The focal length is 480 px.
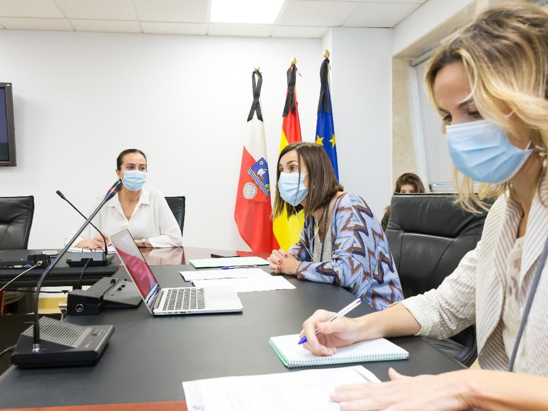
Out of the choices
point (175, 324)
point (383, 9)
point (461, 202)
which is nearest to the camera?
point (175, 324)

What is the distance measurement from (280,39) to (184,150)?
135cm

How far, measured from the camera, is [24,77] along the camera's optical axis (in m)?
4.17

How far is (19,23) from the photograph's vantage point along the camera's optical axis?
13.2ft

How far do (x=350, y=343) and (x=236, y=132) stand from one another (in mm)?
3645

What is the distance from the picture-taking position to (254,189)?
4.17m

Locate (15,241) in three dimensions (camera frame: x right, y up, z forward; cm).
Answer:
(-149, -21, 281)

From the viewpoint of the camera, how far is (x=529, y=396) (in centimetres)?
58

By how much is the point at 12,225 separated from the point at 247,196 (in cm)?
187

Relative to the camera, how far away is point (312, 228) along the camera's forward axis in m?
1.95

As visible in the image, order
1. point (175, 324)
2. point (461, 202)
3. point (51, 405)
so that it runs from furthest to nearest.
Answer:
point (461, 202), point (175, 324), point (51, 405)

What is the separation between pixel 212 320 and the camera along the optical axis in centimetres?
108

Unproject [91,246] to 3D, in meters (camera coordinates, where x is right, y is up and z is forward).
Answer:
(-0.94, -0.21, 2.49)

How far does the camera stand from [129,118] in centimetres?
427

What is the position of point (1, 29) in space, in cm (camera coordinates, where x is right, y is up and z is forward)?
(-231, 149, 414)

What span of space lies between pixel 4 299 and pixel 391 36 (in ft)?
11.7

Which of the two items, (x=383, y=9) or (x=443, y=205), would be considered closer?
(x=443, y=205)

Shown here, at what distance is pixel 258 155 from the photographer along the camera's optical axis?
4.17 metres

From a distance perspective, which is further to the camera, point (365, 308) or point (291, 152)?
point (291, 152)

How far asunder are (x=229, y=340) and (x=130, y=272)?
303 mm

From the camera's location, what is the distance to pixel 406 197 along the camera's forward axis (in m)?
1.82

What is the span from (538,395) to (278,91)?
158 inches

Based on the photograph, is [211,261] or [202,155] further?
[202,155]
